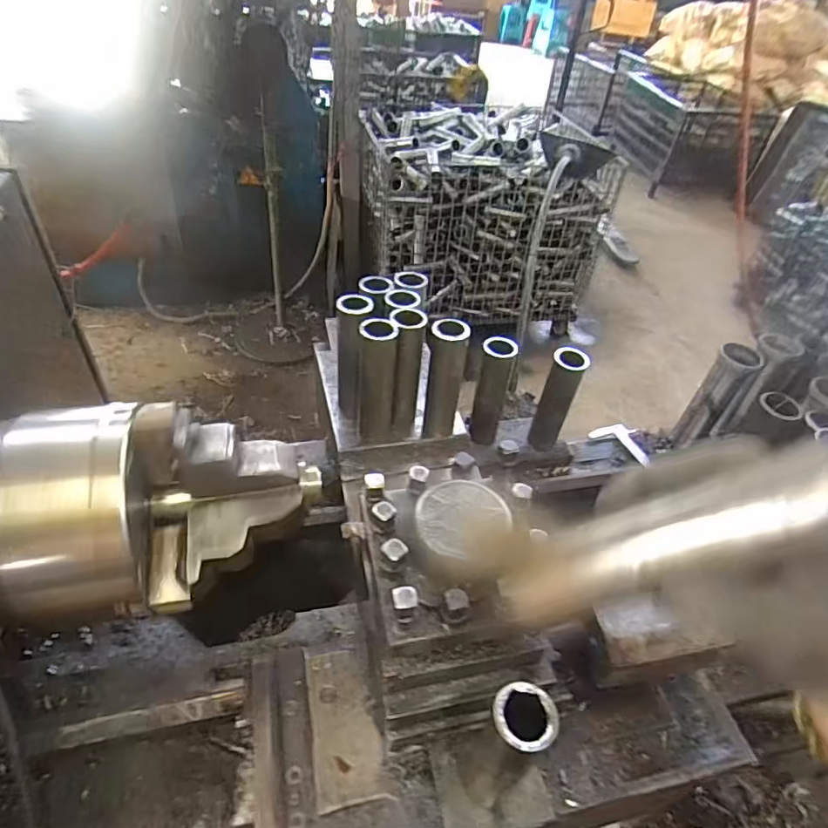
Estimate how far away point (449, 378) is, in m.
0.691
